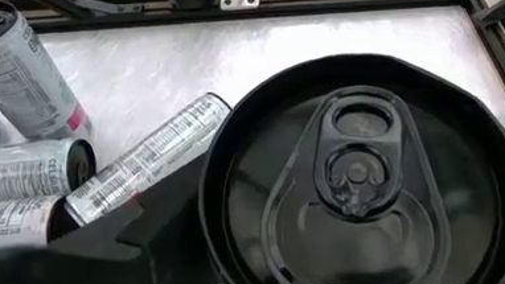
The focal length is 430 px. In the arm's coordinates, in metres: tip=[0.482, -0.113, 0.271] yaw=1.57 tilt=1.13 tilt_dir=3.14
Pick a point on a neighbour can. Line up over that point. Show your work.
Neighbour can: at (23, 222)
Spot straight below the gripper: (351, 167)
Error right in the image: about -0.229 m
Error up in the image: about 0.094 m, after correcting for the viewing angle (in raw pixels, the point is below the landing spot)
Image right, in the arm's axes = (cos(yaw), sin(yaw)) = (cos(1.57), sin(1.57)) = (0.001, 1.000)
Image up, in the arm's axes = (-sin(yaw), cos(yaw)) = (-1.000, 0.001)
Move = error right * image right + error up * image up = -0.229 * (0.001, 1.000) + 0.094 * (-1.000, 0.001) = (-0.094, -0.229) m
Goal = tip + move = (0.482, -0.113) + (-0.094, -0.229) = (0.388, -0.342) m
Distance to move = sqrt((-0.094)^2 + (-0.229)^2) = 0.248 m
Lined up already (within 0.02 m)? 0.248 >= 0.02, so no
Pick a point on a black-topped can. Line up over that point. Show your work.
Black-topped can: at (362, 186)
Spot straight below the gripper: (351, 167)
Error right in the image: about -0.001 m
Error up in the image: about -0.020 m
Image right, in the arm's axes = (cos(yaw), sin(yaw)) = (cos(1.57), sin(1.57)) = (0.001, 1.000)
Image up, in the arm's axes = (-sin(yaw), cos(yaw)) = (-1.000, 0.001)
Move = error right * image right + error up * image up = -0.001 * (0.001, 1.000) + (-0.020) * (-1.000, 0.001) = (0.020, -0.001) m
Goal = tip + move = (0.482, -0.113) + (0.020, -0.001) = (0.502, -0.114) m
Distance to move = sqrt(0.020^2 + (-0.001)^2) = 0.02002 m
Lined up already (within 0.02 m)? 0.02002 >= 0.02, so no
